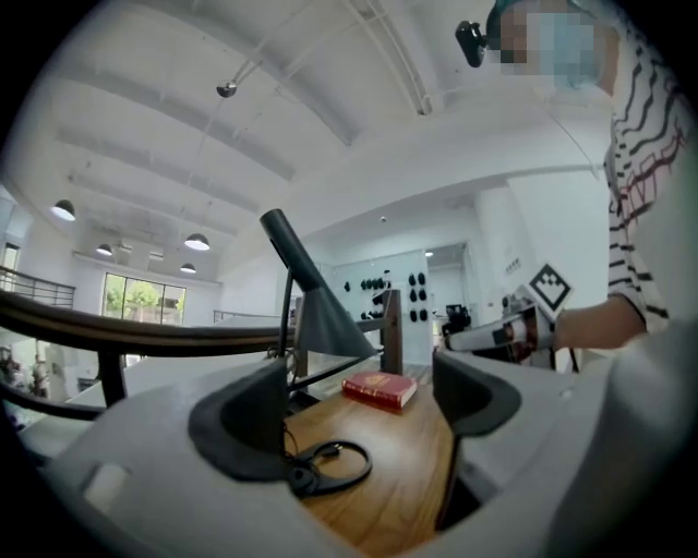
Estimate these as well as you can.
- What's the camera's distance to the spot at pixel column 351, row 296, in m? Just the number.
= 4.265
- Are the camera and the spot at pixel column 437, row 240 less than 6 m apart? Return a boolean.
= True
